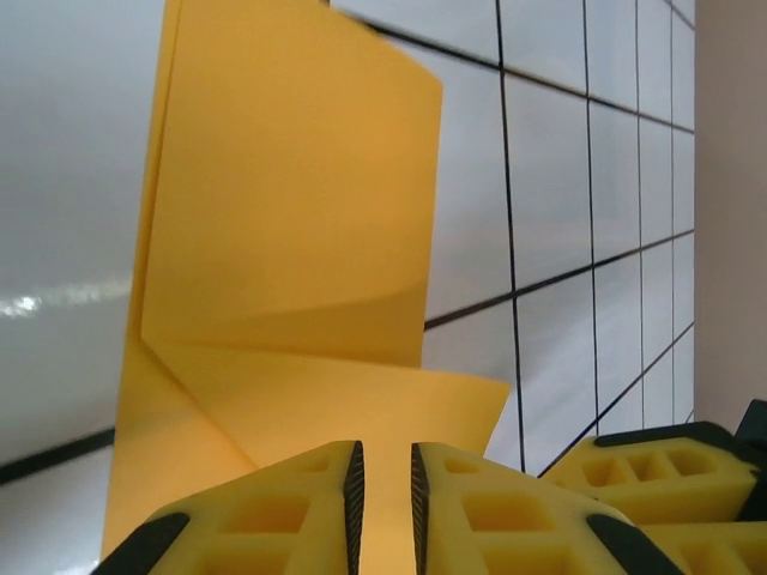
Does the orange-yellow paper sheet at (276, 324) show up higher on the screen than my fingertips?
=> Yep
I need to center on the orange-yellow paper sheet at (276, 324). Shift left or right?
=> Left
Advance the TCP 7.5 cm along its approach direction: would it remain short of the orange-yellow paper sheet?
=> Nope
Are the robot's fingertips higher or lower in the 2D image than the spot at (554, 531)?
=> Higher
